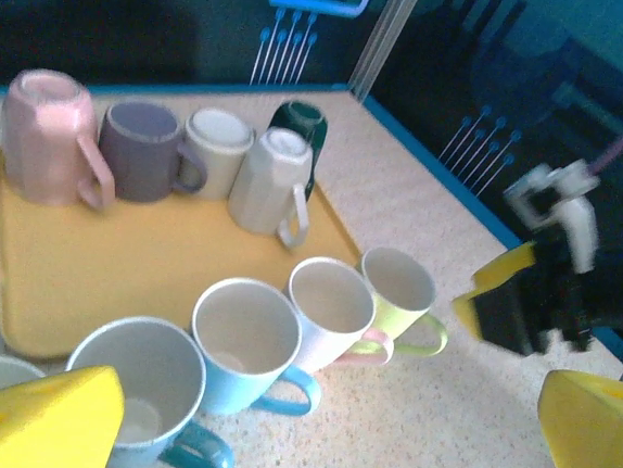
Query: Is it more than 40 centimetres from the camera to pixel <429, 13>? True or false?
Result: true
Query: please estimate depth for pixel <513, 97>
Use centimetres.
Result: 73.0 centimetres
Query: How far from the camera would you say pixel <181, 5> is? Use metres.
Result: 0.603 metres
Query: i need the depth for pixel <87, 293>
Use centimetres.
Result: 38.8 centimetres
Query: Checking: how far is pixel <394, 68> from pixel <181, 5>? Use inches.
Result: 18.4 inches
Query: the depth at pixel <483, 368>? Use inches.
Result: 20.2 inches
